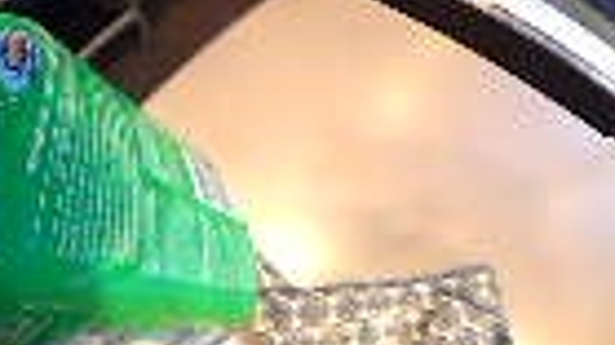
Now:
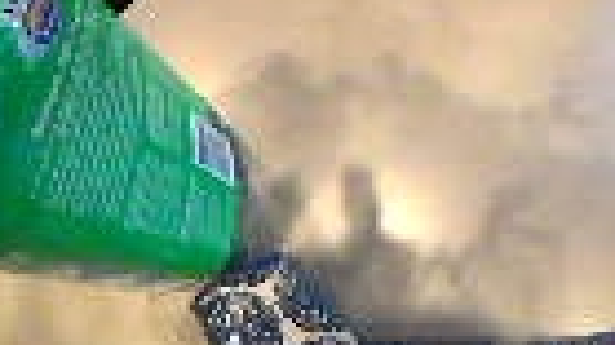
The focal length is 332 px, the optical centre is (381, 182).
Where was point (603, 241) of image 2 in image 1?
[389, 244]
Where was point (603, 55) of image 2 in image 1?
[403, 159]
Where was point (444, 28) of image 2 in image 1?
[325, 149]
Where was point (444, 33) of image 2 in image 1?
[324, 151]
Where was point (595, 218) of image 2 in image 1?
[386, 236]
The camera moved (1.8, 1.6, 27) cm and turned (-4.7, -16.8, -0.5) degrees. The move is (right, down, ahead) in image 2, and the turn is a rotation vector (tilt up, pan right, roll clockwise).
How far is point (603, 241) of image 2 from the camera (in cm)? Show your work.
Match in image 1: (389, 244)
Lens distortion: too large to triangulate
Depth: about 16.2 cm
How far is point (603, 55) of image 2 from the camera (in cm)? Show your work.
Match in image 1: (403, 159)
Lens distortion: too large to triangulate
Depth: about 20.6 cm
